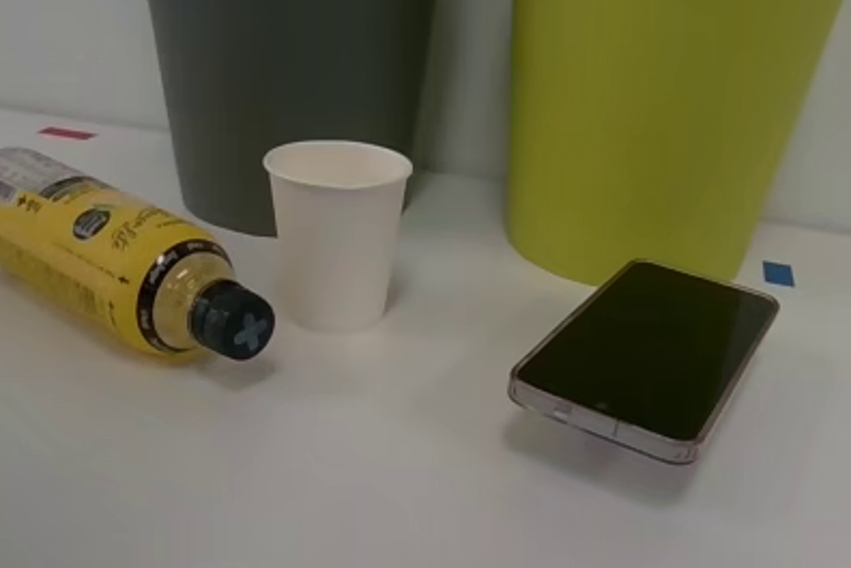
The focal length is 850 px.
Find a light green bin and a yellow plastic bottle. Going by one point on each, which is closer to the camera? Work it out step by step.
Light green bin: at (673, 50), depth ≈ 42.9 cm
Yellow plastic bottle: at (97, 250), depth ≈ 37.8 cm
Depths: 37.8 < 42.9
Closer: yellow plastic bottle
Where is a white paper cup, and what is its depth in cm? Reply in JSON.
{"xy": [340, 231], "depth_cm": 39.9}
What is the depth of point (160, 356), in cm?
40.3
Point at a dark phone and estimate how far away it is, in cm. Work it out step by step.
Position in the image: (650, 360)
Opposite edges: (564, 319), (735, 387)
Apparent span = √((735 − 564)² + (387 − 319)²) = 184 px
True span ≈ 8.1 cm
Distance from the camera = focal length × true span / apparent span = 850 × 8.1 / 184 = 37.4 cm
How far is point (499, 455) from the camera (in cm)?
35.6
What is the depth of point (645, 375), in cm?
34.6
